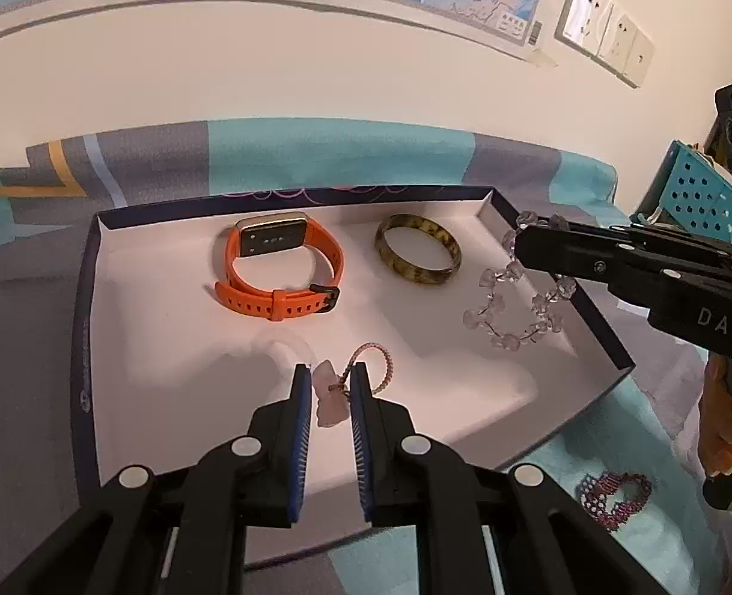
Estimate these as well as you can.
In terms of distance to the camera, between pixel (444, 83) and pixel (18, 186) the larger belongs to pixel (444, 83).
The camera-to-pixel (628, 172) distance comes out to 567 mm.
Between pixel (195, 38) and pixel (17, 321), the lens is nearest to pixel (17, 321).
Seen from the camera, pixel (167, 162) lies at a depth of 224 mm.
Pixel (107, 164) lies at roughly 201 mm from the camera.
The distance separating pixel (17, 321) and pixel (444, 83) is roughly 375 mm.
